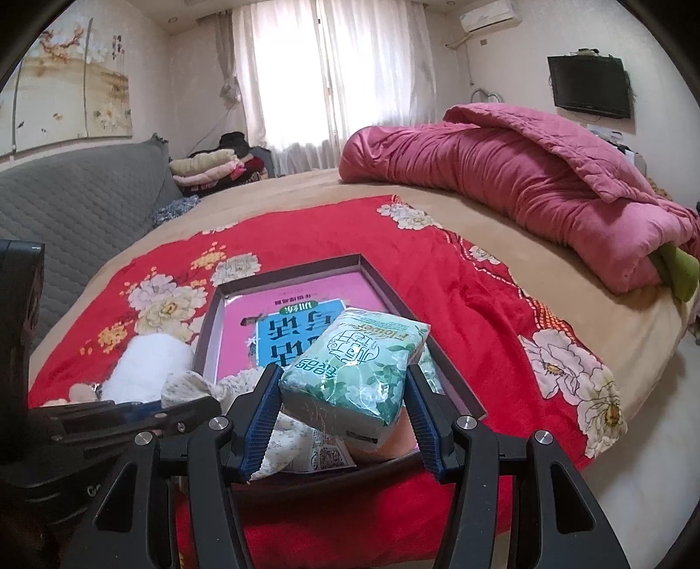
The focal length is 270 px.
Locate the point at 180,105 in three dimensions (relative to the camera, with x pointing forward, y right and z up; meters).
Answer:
(1.878, -1.728, 2.034)

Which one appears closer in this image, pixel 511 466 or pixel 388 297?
pixel 511 466

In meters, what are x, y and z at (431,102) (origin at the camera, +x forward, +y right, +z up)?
(2.430, 1.011, 2.310)

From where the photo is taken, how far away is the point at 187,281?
0.488m

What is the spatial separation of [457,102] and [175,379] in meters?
3.696

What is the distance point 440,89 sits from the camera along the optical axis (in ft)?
7.667

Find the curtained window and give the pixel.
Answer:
(324,83)

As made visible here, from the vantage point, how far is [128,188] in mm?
976

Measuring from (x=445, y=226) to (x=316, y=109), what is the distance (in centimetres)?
250.0

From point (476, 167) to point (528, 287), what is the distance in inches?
18.06

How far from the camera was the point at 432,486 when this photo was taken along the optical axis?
147mm

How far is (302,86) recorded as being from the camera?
2.068m

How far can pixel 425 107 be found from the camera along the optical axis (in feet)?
8.060

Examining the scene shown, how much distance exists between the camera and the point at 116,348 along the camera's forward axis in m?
0.313

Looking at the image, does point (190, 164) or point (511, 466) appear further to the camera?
point (190, 164)

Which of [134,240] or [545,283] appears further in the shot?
[134,240]

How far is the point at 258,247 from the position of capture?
0.569m

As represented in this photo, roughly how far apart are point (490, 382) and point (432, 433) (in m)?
0.177
